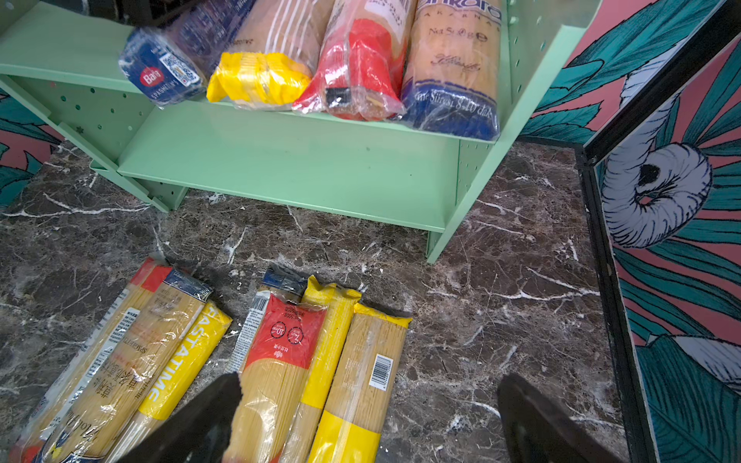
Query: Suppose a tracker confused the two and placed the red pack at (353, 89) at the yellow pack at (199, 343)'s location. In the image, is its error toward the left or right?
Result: left
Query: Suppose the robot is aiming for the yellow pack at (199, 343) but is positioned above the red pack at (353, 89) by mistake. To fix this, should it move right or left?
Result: left
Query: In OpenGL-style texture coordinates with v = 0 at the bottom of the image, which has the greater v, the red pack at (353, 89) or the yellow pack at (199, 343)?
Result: the red pack
